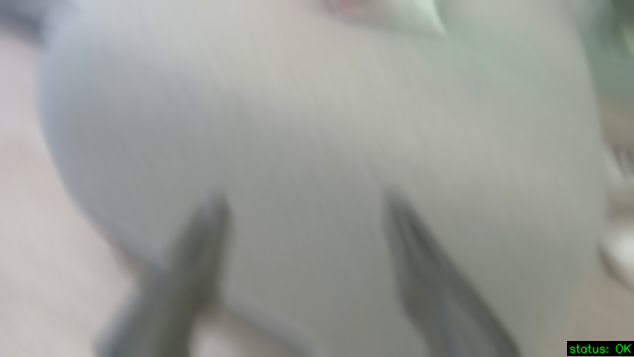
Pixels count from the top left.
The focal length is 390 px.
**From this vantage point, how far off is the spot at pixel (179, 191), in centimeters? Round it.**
35 centimeters

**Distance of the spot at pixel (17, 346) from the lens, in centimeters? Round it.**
45 centimeters

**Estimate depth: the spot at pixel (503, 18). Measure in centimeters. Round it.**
43 centimeters

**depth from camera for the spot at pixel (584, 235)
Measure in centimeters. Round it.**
25 centimeters

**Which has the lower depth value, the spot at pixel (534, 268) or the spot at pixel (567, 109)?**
the spot at pixel (534, 268)

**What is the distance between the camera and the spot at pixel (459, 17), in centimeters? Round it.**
41 centimeters

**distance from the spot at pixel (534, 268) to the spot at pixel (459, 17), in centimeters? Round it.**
28 centimeters

